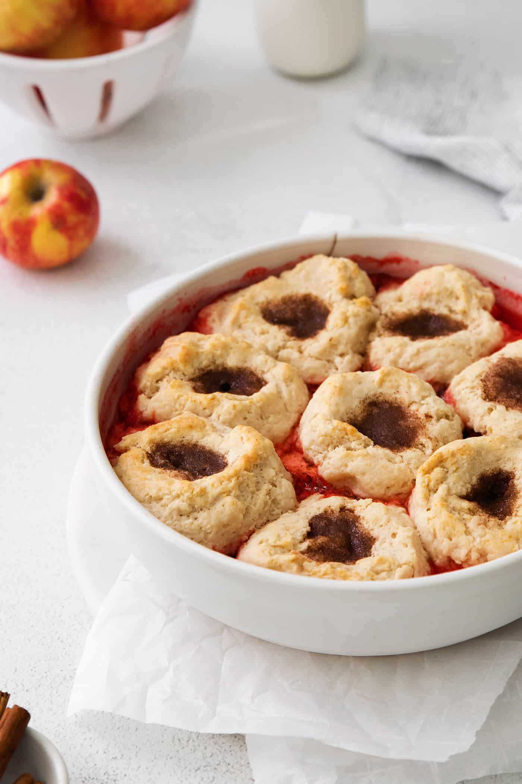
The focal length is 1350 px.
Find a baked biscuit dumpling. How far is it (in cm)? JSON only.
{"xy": [339, 541], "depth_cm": 65.0}
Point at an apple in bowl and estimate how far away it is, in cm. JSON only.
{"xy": [84, 38], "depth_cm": 97.4}
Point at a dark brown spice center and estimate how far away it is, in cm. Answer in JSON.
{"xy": [423, 325], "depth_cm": 76.5}
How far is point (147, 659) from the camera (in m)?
0.667
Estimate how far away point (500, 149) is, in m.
0.984
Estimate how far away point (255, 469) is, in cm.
67.0
